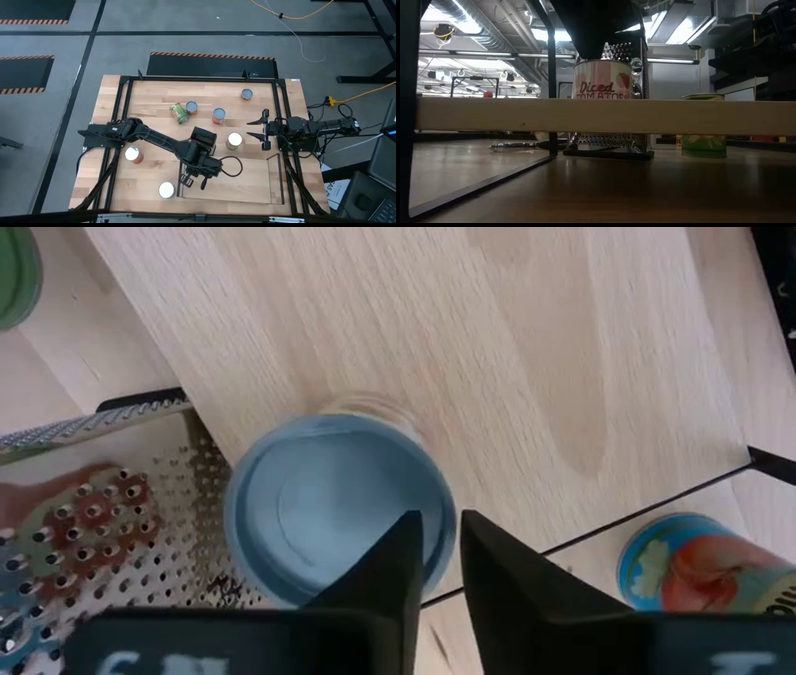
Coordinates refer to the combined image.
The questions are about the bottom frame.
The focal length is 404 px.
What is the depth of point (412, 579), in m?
0.073
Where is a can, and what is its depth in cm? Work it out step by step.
Location: (337, 514)
Edges: (226, 508), (449, 488)
Span in the image = √((449 - 226)² + (508 - 488)²) = 224 px
Real span ≈ 6.0 cm
Distance = focal length · real span / span in the image = 404 · 6.0 / 224 = 10.8 cm
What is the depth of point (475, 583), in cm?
8.9
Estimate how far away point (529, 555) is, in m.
0.078
